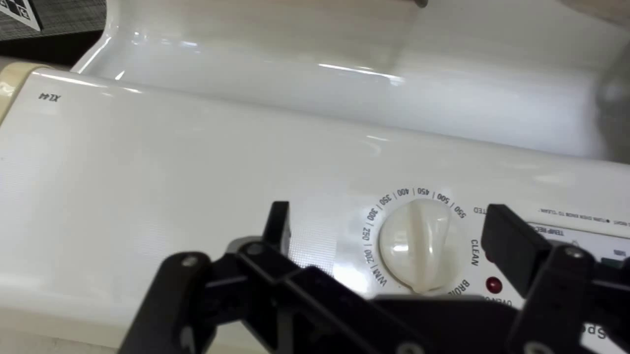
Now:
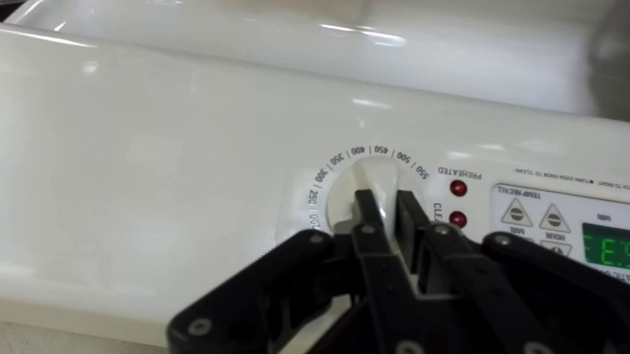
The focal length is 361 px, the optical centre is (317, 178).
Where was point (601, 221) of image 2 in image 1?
[617, 256]
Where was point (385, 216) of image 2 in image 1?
[432, 250]
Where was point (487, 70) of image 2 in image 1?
[504, 111]
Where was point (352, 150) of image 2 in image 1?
[398, 192]
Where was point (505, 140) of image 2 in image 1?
[531, 183]
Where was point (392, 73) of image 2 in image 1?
[418, 113]
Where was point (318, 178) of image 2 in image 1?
[369, 216]
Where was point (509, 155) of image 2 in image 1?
[534, 197]
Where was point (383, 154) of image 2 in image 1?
[425, 195]
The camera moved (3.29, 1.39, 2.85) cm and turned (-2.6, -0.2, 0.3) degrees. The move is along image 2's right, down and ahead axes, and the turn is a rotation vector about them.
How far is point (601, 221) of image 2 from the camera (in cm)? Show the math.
Match in image 1: (617, 256)
Lens distortion: small
With the camera's turn undone = (617, 256) rotated by (2.6, 0.2, -0.3) degrees = (617, 238)
Disparity in y = 238 - 221 = 17 px
Pixels from centre = 238 - 178 = 60 px
Depth = (focal length × move down - pixels from centre × move ahead) / disparity = (361 × 1.39 - 60 × 2.85) / 17 = (501.79 - 171) / 17 = 330.79 / 17 = 19.5 cm
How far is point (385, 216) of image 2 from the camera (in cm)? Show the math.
Match in image 1: (432, 250)
Lens distortion: small
With the camera's turn undone = (432, 250) rotated by (2.6, 0.2, -0.3) degrees = (433, 233)
Disparity in x = 433 - 385 = 48 px
Pixels from centre = 433 - 317 = 116 px
Depth = (focal length × move right - pixels from centre × move ahead) / disparity = (361 × 3.29 - 116 × 2.85) / 48 = (1187.69 - 330.6) / 48 = 857.09 / 48 = 17.9 cm
